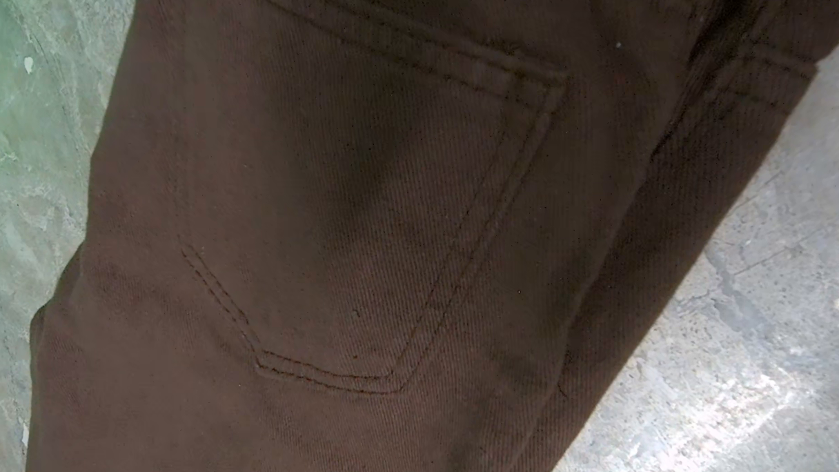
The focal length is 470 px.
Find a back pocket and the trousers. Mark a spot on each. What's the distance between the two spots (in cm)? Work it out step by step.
Back pocket: at (359, 130), depth ≈ 13.4 cm
Trousers: at (470, 61), depth ≈ 11.9 cm
Gap across the image ≈ 3.2 cm
Depth gap = 13.4 − 11.9 = 1.5 cm
Total distance = √(gap across the image² + depth gap²) = √(3.2² + 1.5²) = 3.5 cm
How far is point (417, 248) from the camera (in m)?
0.137
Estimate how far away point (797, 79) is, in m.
0.109
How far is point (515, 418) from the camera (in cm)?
14.1
